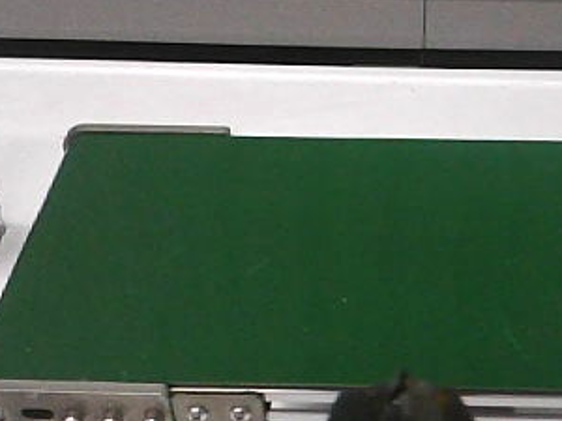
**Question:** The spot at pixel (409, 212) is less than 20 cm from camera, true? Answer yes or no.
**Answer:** No.

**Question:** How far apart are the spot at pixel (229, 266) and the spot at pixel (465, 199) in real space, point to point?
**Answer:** 10.8 cm.

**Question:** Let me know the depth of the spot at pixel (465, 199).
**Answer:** 40.2 cm.

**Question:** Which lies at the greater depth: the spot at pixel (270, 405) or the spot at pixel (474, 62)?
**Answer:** The spot at pixel (474, 62).

